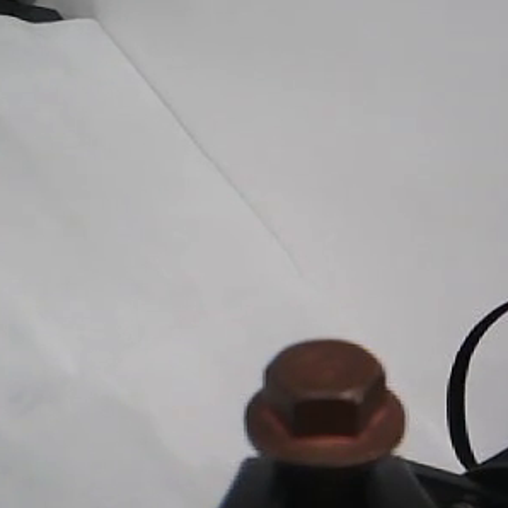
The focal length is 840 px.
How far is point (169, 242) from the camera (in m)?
0.637
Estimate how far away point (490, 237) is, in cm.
73.2
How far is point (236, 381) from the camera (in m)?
0.573
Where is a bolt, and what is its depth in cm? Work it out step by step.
Position in the image: (326, 409)
Opposite edges: (251, 404), (399, 404)
Apparent size = 399 − 251 = 148 px
Physical size ≈ 1.9 cm
Depth = focal length × physical size ÷ apparent size = 840 × 1.9 ÷ 148 = 10.8 cm
